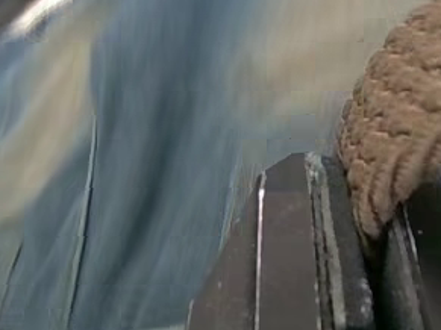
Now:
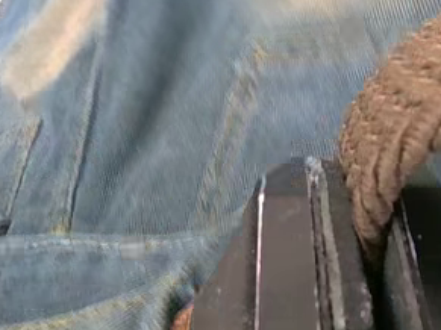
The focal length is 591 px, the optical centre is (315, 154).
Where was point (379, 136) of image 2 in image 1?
moved
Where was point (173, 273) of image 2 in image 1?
out of view
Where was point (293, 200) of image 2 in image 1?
on the gripper
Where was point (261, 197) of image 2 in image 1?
on the gripper
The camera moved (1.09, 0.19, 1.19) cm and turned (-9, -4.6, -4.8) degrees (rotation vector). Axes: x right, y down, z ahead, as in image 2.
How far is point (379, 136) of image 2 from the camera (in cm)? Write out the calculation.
In image 1: it moved, so can't triangulate
Estimated depth ≈ 7.3 cm
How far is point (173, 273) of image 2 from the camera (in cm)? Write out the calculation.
In image 1: out of view, so can't triangulate
Estimated depth ≈ 13.4 cm
